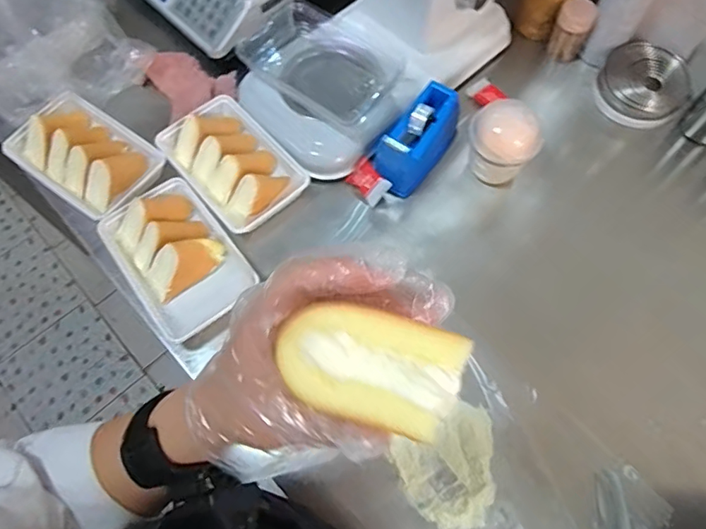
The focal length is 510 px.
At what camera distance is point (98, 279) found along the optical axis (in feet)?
4.773

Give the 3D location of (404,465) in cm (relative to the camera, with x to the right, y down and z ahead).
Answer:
(5.6, 21.9, 55.7)

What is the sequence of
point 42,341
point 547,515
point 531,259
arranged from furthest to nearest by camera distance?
point 42,341 → point 531,259 → point 547,515

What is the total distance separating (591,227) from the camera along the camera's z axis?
37.24 inches

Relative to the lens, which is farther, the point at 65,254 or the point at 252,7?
the point at 65,254

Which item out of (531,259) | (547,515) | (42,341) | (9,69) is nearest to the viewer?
(547,515)

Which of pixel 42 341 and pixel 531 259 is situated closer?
pixel 531 259

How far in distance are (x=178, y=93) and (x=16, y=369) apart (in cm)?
101.9

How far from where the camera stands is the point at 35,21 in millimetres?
707

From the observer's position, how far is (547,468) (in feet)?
1.816

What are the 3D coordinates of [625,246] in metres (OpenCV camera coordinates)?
(0.470, -0.031, 0.880)

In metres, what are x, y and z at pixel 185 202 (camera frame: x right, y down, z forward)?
(-0.227, -0.085, 0.693)

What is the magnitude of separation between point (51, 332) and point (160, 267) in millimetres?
987

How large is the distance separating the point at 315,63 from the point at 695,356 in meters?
0.708

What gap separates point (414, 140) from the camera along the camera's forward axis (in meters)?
0.661

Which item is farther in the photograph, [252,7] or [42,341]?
[42,341]

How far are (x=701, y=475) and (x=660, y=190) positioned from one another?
1.411 ft

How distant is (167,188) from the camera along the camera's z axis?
67.8 cm

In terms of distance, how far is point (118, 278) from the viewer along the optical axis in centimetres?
67.4

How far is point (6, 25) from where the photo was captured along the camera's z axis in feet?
2.263

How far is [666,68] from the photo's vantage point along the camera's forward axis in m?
0.710

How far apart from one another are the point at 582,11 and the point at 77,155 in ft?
2.404

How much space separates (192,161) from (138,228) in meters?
0.120
